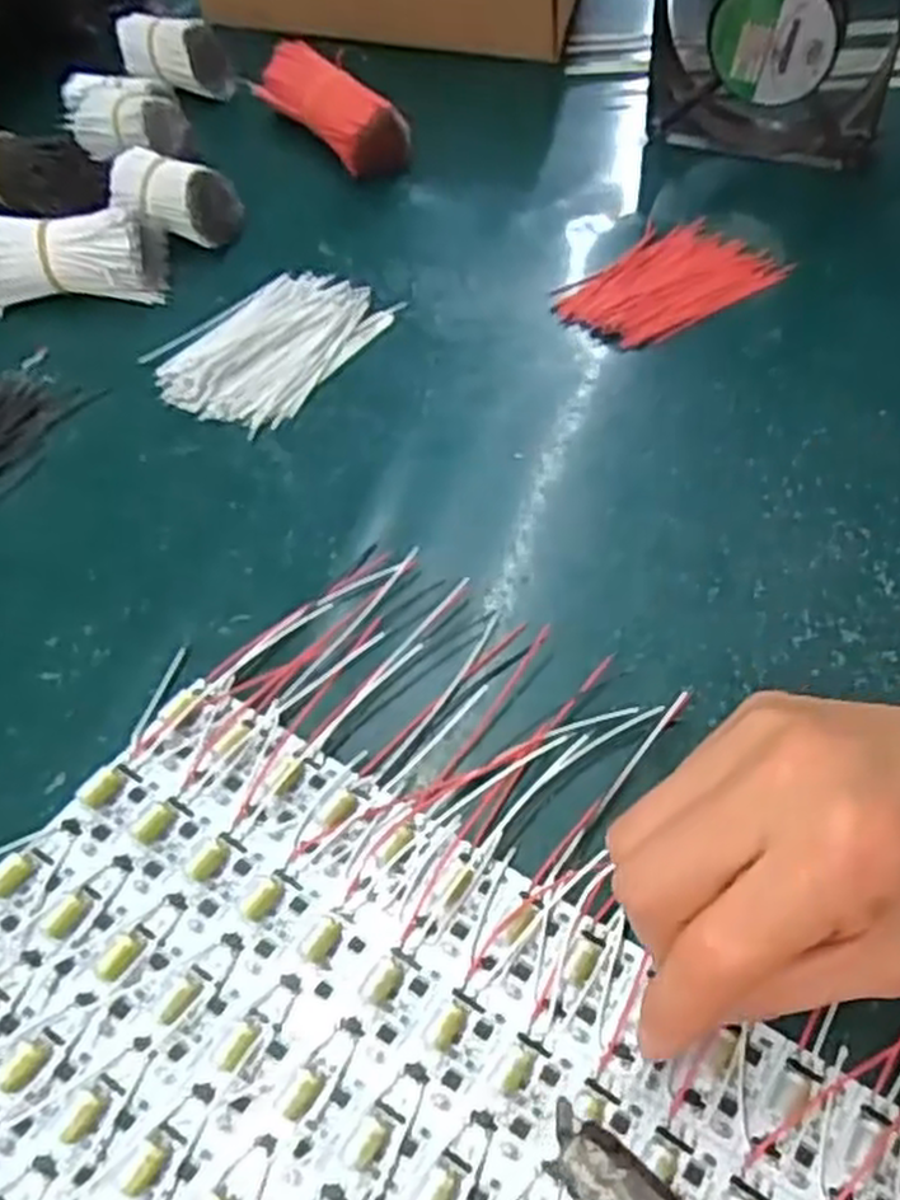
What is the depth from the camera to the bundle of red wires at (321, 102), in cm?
51.2
